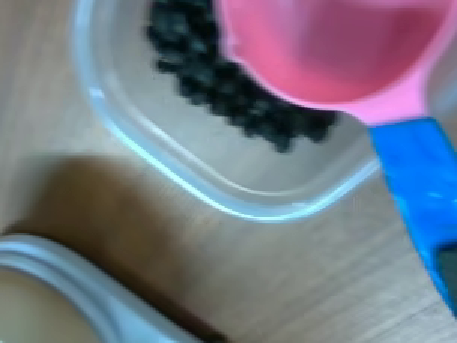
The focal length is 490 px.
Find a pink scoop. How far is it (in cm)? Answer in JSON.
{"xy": [338, 29], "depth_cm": 16.7}
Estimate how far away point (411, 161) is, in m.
0.145
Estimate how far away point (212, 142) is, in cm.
20.4
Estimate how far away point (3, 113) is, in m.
0.317
